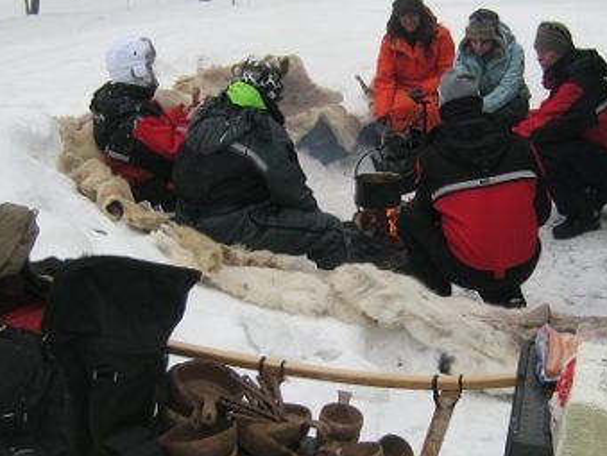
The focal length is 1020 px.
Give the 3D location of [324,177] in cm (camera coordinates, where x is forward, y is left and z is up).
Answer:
(769, -16, 38)

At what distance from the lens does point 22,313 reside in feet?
9.30

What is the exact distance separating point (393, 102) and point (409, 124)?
0.77ft

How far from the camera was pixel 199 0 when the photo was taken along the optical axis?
1620 centimetres

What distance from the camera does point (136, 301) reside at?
262cm

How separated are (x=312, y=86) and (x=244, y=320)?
417 centimetres

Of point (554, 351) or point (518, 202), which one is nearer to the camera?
point (554, 351)

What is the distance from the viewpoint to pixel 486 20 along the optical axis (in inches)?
268

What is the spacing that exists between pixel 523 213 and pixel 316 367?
1989 millimetres

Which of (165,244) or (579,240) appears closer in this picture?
(165,244)

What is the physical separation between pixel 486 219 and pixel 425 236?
14.2 inches

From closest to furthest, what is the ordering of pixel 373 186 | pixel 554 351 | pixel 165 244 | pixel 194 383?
pixel 554 351, pixel 194 383, pixel 165 244, pixel 373 186

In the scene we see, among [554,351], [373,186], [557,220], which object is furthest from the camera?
[557,220]

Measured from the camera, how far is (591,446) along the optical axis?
210 centimetres

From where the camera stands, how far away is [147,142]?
5747 mm

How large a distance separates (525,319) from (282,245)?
1.36m

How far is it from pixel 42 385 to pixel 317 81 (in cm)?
626

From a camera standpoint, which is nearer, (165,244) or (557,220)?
(165,244)

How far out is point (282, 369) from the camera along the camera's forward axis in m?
3.09

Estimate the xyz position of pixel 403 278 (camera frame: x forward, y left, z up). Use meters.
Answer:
(4.63, -0.46, -0.23)

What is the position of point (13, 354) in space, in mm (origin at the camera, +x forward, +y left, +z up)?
(2521, 701, -308)

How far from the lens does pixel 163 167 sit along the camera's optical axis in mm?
5819

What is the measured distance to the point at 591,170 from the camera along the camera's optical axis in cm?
648
